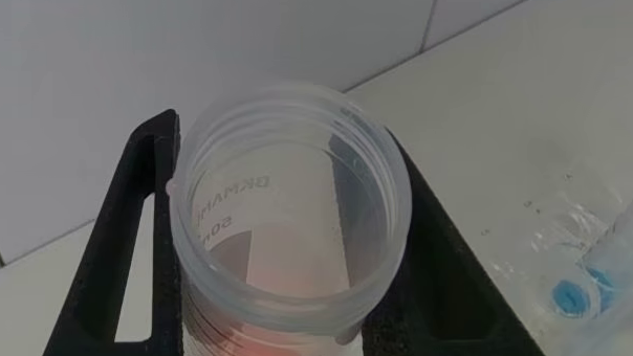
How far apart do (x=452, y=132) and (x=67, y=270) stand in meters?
0.317

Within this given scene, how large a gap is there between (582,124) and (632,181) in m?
0.062

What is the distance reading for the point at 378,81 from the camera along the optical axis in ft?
1.952

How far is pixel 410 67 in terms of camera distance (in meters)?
0.611

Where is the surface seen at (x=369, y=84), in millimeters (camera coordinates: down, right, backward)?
(-81, 43, -592)

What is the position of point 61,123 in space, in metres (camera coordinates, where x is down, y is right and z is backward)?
(-0.033, -0.154, -0.389)

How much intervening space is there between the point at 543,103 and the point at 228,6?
30.1cm

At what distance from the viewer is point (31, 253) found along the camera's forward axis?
17.61 inches

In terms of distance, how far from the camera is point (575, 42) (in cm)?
65.5

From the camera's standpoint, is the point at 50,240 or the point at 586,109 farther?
the point at 586,109

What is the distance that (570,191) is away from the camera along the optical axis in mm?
537

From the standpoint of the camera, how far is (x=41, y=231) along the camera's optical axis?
441 mm

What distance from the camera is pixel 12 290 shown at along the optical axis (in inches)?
16.85

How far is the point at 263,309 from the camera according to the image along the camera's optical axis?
0.291ft

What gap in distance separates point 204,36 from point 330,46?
12.9 centimetres

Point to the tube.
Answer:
(288, 243)
